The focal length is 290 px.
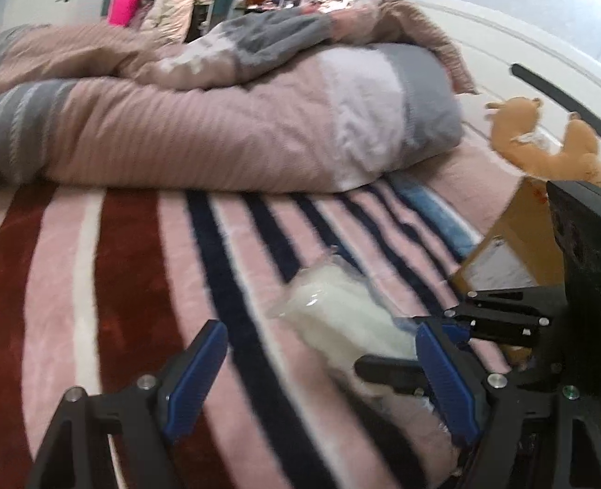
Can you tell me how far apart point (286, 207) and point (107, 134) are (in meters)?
0.241

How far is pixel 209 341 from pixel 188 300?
14.3 cm

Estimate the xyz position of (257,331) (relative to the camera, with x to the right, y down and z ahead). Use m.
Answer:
(-0.036, 0.073, 0.229)

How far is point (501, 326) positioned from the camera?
0.449 ft

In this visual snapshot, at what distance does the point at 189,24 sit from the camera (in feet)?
4.276

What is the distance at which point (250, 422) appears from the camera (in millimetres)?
171

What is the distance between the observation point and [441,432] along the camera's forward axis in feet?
0.628

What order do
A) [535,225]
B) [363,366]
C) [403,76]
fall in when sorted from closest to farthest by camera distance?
[363,366] < [535,225] < [403,76]

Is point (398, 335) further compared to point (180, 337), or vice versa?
point (180, 337)

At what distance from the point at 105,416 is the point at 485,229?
57.6 cm

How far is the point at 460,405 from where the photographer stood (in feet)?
0.217

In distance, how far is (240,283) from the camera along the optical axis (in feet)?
0.853

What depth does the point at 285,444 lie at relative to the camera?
0.164 metres

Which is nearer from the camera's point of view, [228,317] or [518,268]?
[228,317]

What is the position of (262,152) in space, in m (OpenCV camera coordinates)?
(-0.047, -0.108, 0.326)

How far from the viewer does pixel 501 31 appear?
2.070 feet

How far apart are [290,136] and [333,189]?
0.103 m

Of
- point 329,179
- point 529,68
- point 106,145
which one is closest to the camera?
point 106,145

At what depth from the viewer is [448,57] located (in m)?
0.556

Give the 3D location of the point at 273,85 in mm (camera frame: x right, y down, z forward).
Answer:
(-46, -248, 397)

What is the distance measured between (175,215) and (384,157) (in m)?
0.322

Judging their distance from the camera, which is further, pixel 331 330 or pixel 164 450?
pixel 331 330

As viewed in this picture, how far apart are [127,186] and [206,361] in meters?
0.298
